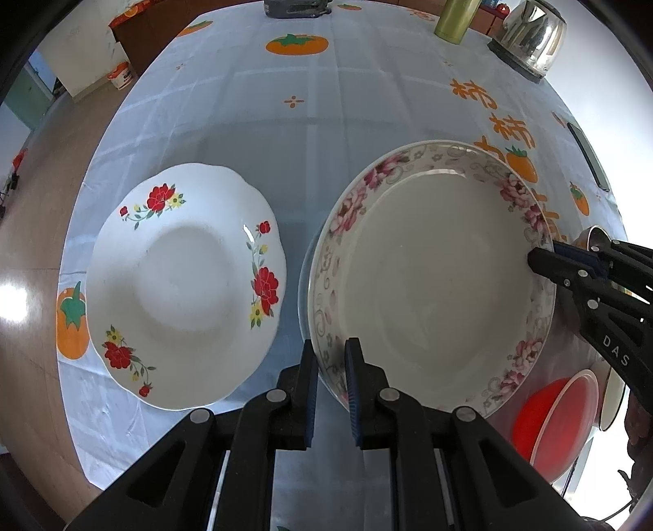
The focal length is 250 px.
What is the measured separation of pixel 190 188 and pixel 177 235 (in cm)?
3.9

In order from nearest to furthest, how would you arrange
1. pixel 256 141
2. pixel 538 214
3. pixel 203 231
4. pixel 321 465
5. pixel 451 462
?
pixel 451 462, pixel 538 214, pixel 321 465, pixel 203 231, pixel 256 141

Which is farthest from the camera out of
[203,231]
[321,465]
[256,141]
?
[256,141]

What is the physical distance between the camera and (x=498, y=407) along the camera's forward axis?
129mm

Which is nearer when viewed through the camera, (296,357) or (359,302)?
(359,302)

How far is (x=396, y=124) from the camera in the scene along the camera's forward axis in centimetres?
20.8

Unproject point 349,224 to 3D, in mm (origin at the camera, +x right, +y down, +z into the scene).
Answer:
(10, -28, 119)

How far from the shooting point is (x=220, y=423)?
0.066m

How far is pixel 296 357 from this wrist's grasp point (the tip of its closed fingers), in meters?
0.045

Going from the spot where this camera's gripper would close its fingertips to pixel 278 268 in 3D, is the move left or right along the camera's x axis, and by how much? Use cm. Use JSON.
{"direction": "left", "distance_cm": 3.0}

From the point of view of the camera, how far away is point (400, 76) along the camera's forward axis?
0.229 meters

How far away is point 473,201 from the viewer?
135mm

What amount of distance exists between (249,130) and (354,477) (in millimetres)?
311

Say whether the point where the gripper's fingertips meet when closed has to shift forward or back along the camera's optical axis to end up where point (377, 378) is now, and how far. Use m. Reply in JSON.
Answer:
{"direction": "back", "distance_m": 0.044}

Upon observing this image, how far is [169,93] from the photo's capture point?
0.212m

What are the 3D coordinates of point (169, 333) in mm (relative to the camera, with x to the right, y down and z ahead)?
(-120, 39, 159)

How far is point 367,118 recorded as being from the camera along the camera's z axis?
20.8cm

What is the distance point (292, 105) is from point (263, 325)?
21.3 centimetres

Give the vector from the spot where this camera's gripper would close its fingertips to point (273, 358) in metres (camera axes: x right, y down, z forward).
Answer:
(-0.038, 0.018, 0.033)

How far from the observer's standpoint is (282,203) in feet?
0.608

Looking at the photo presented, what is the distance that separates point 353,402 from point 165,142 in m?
0.288

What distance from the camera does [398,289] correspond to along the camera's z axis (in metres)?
0.140

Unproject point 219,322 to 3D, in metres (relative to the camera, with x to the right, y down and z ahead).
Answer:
(-0.077, 0.029, 0.163)

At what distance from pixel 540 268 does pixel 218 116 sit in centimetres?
31.6

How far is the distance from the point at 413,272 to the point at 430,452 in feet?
0.350

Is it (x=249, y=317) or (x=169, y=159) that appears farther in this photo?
(x=169, y=159)

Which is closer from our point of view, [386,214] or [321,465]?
[386,214]
